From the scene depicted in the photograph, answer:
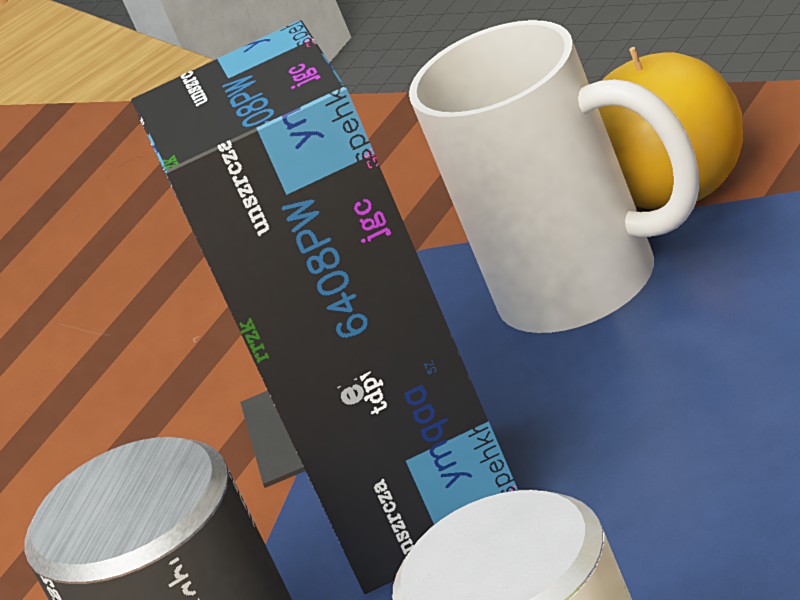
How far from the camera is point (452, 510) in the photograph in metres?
1.106

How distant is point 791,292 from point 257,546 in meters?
0.268

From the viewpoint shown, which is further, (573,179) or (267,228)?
(573,179)

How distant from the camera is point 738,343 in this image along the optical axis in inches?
45.70

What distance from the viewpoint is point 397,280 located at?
105.8 cm

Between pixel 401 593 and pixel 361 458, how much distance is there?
19.5cm

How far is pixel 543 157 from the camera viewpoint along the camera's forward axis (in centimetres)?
117.1

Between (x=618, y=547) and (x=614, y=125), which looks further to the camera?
(x=614, y=125)

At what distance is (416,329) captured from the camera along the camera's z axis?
1069mm

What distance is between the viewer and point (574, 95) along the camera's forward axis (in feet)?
3.852

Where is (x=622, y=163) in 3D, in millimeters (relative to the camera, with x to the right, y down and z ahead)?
(91, -56, 1229)

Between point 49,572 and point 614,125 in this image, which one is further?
point 614,125

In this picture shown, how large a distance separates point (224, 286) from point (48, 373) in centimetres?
31.0

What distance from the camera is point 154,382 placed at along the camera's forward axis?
1.295 metres

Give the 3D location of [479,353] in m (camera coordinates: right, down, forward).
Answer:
(0.032, 0.022, 1.221)

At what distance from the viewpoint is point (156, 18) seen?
289.4 centimetres

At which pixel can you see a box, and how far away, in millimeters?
(326, 293), 1053 millimeters

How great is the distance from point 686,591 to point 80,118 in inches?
23.23
